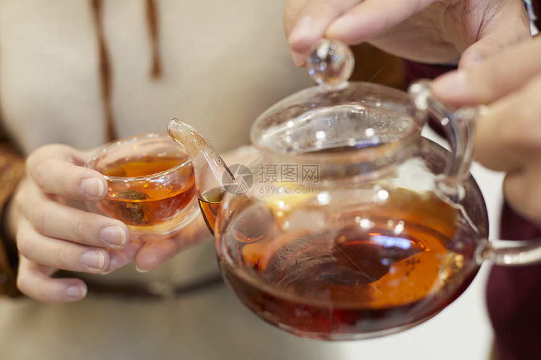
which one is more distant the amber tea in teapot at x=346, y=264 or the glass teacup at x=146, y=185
The glass teacup
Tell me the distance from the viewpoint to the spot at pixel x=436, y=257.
12.8 inches
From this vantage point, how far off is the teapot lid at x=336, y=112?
13.3 inches
